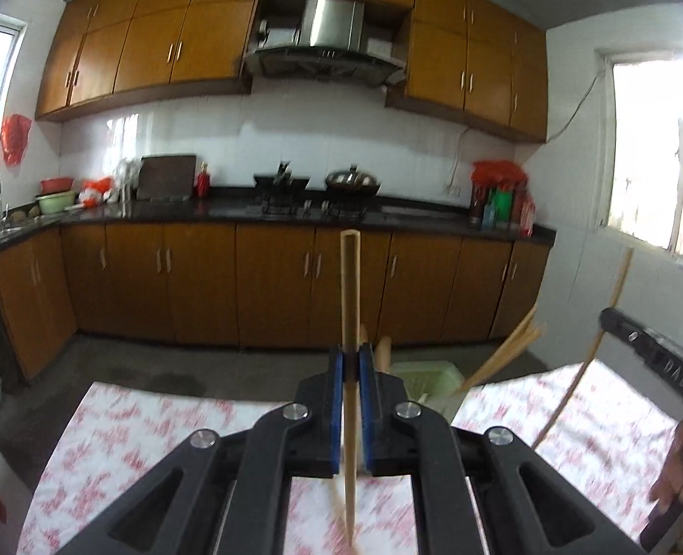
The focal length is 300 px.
How far does the camera sit from the surface at (354, 398)? -> 0.12 metres
The surface at (311, 301) or the surface at (382, 129), farther from camera? -> the surface at (382, 129)
Checking: how far is the surface at (540, 383) from my camera right now? -> 0.52 metres
Give me the range from the camera to the surface at (589, 254). -> 1.29 metres
